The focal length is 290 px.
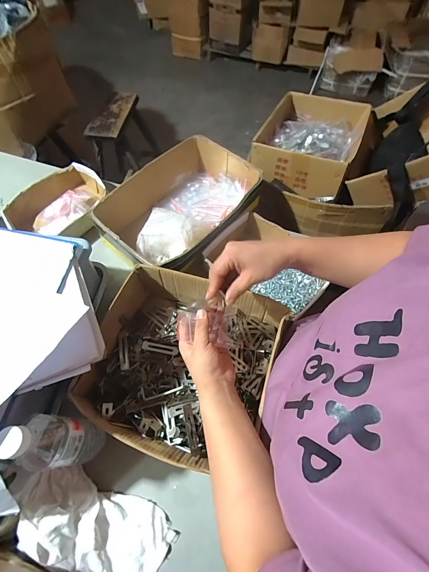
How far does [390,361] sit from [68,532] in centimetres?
51.8

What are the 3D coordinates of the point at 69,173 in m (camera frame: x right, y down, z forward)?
(-0.376, -0.292, 0.745)

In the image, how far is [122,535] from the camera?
1.459 feet

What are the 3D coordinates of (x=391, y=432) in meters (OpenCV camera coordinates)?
(0.126, 0.105, 0.205)

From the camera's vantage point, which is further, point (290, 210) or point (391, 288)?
point (290, 210)

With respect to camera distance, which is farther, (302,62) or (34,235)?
(302,62)

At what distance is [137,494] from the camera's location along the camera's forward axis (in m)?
0.472

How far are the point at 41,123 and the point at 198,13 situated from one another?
5.038 ft

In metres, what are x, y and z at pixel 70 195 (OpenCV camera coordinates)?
(-0.355, -0.223, 0.707)

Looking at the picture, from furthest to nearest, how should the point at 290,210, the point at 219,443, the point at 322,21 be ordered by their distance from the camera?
the point at 322,21 > the point at 290,210 > the point at 219,443

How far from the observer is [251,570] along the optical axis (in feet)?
0.917

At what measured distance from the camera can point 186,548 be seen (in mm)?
440

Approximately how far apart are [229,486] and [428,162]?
67.7 centimetres

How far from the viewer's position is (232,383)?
1.336 ft

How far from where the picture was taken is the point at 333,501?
0.201 metres

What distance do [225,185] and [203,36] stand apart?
2.258 meters

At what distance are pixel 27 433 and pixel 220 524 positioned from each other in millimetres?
243

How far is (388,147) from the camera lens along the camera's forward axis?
0.785m

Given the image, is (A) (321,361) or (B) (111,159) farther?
(B) (111,159)

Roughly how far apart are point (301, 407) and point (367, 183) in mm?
606

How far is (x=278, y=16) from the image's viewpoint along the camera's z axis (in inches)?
79.28

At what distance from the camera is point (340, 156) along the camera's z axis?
2.521 ft

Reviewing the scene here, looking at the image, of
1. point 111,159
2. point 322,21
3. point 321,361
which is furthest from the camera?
point 322,21
